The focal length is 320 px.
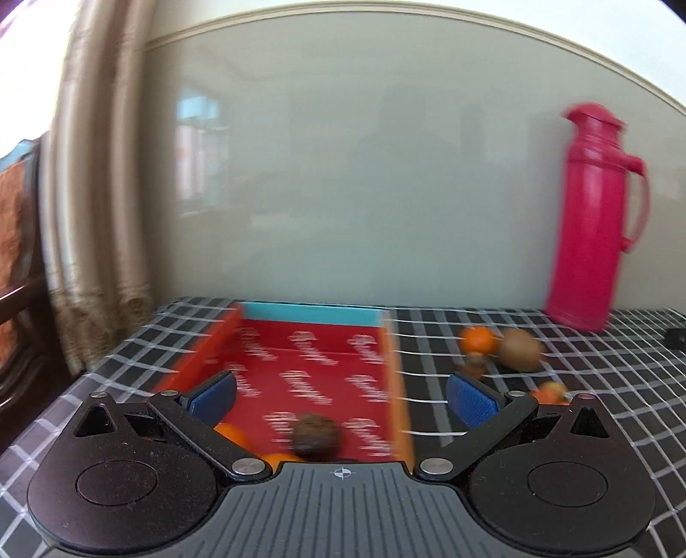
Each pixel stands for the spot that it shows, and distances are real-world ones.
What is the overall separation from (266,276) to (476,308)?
0.377 metres

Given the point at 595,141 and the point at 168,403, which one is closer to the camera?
the point at 168,403

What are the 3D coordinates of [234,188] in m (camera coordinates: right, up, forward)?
(-0.192, 0.193, 0.526)

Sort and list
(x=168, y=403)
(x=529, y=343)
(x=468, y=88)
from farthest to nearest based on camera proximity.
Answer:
(x=468, y=88)
(x=529, y=343)
(x=168, y=403)

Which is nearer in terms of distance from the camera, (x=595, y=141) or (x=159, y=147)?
(x=595, y=141)

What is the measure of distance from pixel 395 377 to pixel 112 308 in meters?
0.555

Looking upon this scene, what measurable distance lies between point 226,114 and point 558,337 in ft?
2.201

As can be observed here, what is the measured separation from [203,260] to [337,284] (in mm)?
262

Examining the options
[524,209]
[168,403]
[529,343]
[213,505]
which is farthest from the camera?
[524,209]

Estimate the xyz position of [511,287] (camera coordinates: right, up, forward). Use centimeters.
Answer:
(31.4, 1.7, 53.6)

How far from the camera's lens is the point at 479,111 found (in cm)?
44.5

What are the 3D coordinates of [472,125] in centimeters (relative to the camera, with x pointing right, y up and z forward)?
(22.2, 28.9, 45.6)

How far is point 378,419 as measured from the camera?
0.876 ft

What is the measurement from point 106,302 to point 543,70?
93.5cm

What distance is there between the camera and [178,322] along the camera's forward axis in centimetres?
44.0

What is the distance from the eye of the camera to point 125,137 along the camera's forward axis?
0.428 metres

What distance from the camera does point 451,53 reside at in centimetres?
41.3

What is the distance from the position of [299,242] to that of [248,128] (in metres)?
0.227

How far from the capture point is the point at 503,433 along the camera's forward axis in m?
0.070

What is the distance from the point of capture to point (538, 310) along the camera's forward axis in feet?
1.658

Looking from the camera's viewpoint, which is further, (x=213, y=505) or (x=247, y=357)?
(x=247, y=357)

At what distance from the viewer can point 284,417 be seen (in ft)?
0.863

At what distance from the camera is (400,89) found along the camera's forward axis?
1.473 ft
